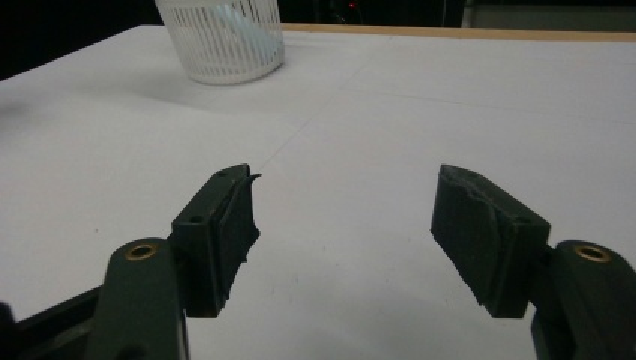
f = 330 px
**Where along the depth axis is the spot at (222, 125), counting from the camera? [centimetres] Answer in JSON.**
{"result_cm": 29.2}

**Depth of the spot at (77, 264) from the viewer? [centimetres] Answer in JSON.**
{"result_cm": 19.0}

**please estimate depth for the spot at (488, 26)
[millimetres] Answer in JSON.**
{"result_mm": 1452}

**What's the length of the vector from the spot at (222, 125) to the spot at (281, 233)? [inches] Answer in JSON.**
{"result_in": 5.7}

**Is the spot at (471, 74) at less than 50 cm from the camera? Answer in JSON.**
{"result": true}

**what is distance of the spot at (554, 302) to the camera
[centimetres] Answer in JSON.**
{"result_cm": 6.5}

